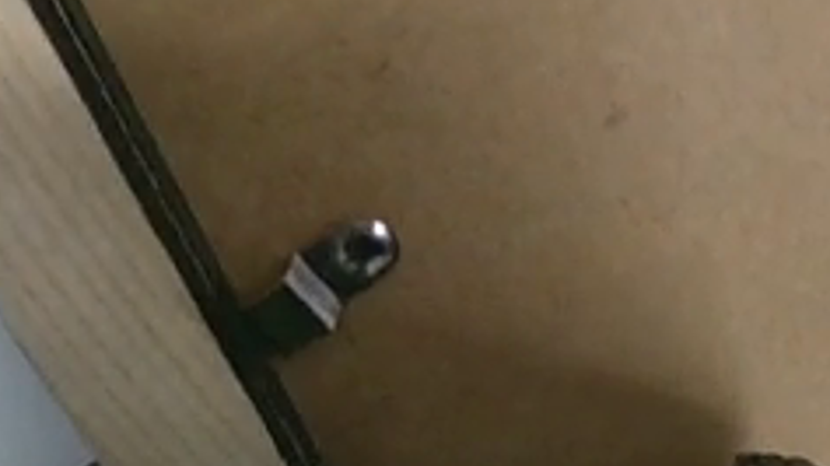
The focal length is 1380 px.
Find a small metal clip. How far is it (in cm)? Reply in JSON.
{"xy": [355, 257], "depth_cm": 13.6}
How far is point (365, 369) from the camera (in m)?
0.143
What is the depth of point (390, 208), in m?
0.135
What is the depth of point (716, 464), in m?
0.161
